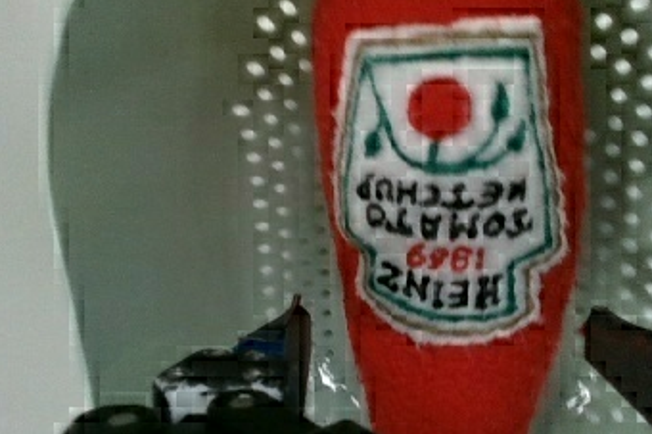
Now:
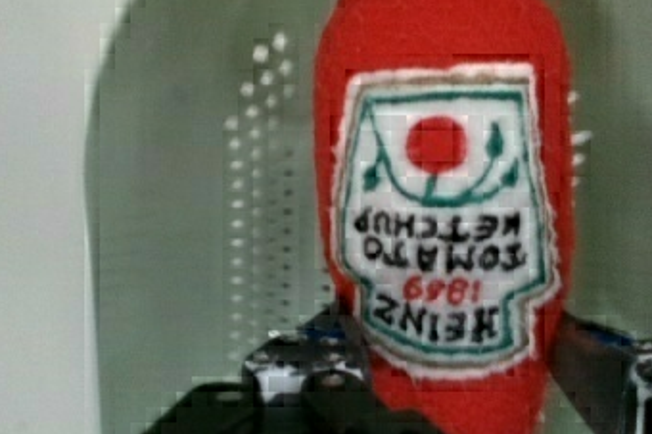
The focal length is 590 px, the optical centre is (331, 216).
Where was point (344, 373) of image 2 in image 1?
on the gripper
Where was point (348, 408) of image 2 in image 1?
on the gripper
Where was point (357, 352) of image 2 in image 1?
on the gripper
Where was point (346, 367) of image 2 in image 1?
on the gripper
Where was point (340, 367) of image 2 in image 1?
on the gripper
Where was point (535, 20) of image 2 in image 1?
out of view
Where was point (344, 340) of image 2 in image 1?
on the gripper
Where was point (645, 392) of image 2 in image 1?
on the gripper
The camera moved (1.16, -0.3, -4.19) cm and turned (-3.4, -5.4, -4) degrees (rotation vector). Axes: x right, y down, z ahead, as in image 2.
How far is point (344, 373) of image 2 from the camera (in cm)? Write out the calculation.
Match in image 1: it moves with the camera, so can't triangulate
Estimated depth ≈ 11.4 cm
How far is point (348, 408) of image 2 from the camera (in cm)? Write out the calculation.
Match in image 1: it moves with the camera, so can't triangulate
Estimated depth ≈ 10.0 cm
